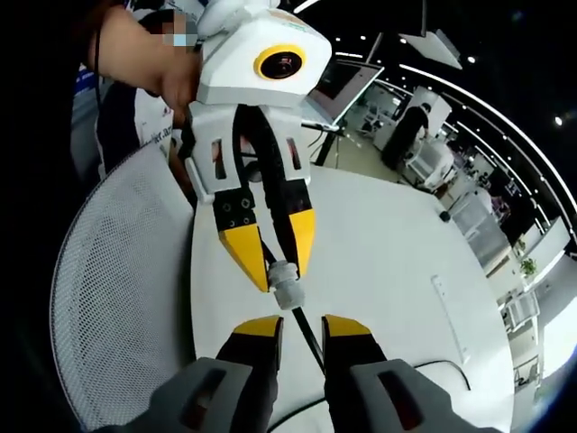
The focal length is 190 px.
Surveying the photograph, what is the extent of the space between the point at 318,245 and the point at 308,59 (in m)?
0.328

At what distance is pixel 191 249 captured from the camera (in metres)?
0.282

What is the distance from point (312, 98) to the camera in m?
0.600

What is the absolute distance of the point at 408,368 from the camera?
0.044m

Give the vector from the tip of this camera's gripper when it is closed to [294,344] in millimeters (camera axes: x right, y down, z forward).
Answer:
(-7, 112, 111)

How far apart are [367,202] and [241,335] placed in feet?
1.803

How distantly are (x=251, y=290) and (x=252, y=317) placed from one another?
42mm

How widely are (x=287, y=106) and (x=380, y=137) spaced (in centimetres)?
393.1

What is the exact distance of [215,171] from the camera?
0.107 meters

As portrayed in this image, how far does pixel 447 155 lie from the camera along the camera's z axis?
70.82 inches

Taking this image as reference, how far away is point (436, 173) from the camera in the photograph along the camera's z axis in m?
2.005

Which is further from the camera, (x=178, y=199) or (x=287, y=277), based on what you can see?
(x=178, y=199)

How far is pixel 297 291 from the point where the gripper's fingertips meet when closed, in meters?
0.020

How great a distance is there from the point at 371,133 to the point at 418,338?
4131mm

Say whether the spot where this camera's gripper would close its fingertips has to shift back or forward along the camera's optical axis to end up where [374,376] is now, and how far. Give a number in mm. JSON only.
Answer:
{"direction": "back", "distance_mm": 80}

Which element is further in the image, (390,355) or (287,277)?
(390,355)

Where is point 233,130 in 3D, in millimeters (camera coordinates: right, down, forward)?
(-41, -62, 111)

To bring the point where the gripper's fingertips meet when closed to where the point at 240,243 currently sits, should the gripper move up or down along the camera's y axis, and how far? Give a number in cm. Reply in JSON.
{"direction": "up", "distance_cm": 5.0}

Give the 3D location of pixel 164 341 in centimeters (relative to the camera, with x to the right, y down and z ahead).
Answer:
(-17.5, 15.6, 17.2)

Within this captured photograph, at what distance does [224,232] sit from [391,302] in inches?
14.50

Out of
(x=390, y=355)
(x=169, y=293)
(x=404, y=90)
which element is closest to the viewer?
(x=169, y=293)

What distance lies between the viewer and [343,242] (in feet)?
1.339

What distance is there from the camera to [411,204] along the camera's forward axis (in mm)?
684

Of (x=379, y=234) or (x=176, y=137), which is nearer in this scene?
(x=379, y=234)

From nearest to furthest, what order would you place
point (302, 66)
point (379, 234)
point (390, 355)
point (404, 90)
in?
point (302, 66), point (390, 355), point (379, 234), point (404, 90)

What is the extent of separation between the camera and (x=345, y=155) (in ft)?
8.715

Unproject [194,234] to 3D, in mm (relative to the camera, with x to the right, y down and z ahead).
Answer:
(-180, 18, 303)
